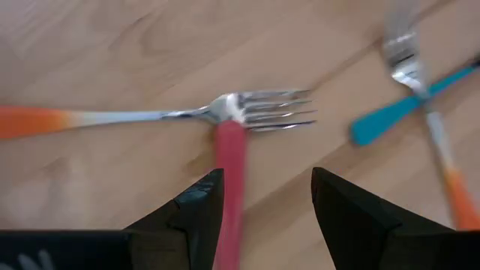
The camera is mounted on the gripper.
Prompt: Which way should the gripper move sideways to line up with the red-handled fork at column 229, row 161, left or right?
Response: left

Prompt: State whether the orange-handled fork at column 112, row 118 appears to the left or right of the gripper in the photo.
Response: left

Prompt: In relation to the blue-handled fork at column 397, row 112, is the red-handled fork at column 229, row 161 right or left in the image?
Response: left

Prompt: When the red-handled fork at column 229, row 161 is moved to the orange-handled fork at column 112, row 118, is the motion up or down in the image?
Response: up

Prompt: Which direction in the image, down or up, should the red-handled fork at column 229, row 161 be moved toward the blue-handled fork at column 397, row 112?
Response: up

